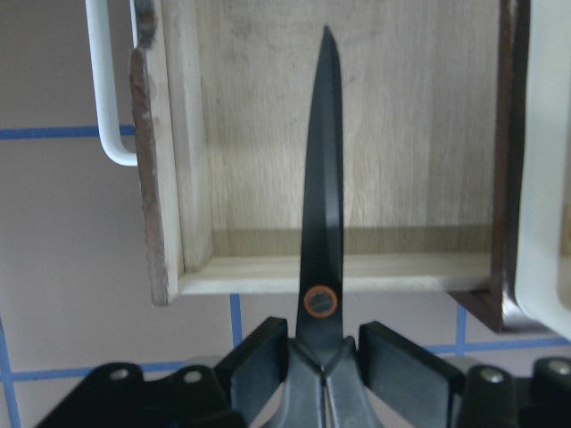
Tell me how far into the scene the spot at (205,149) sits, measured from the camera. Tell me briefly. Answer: Measured from the camera, the spot at (205,149) is 285 millimetres away.
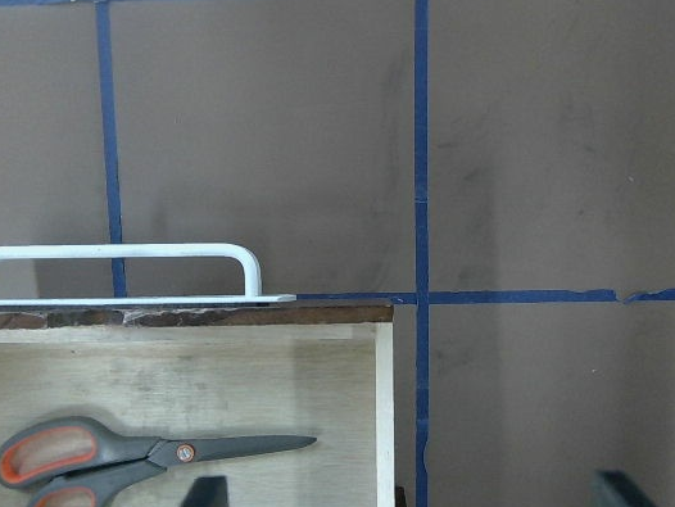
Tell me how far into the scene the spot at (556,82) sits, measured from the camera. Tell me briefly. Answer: Measured from the camera, the spot at (556,82) is 452 millimetres away.
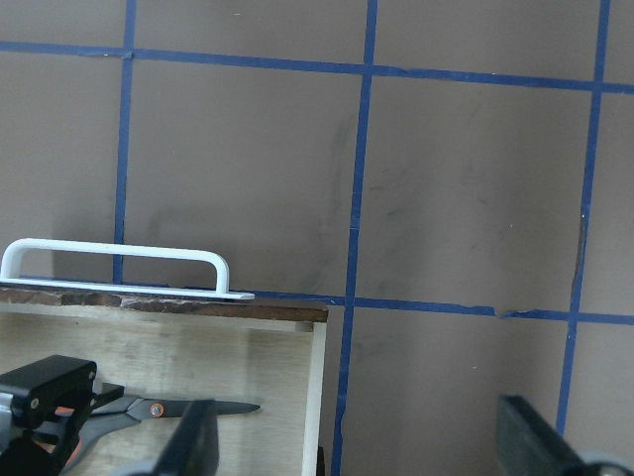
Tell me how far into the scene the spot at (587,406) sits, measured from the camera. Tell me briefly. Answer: Measured from the camera, the spot at (587,406) is 497 millimetres away.
